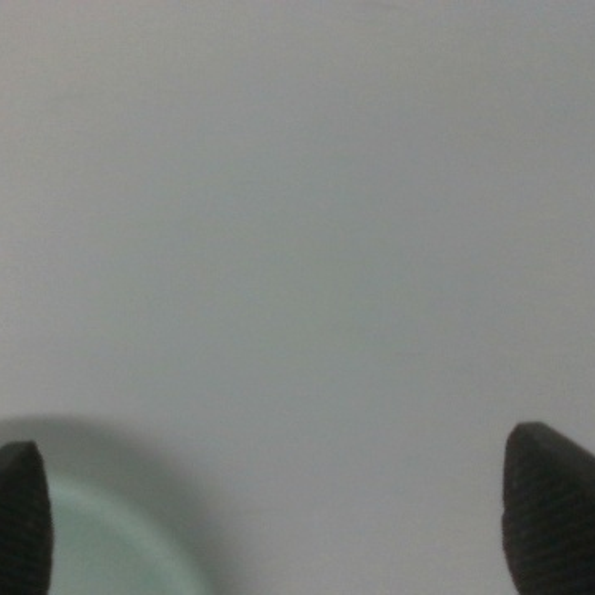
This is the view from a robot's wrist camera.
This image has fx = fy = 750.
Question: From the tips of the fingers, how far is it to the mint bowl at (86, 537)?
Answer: roughly 237 mm

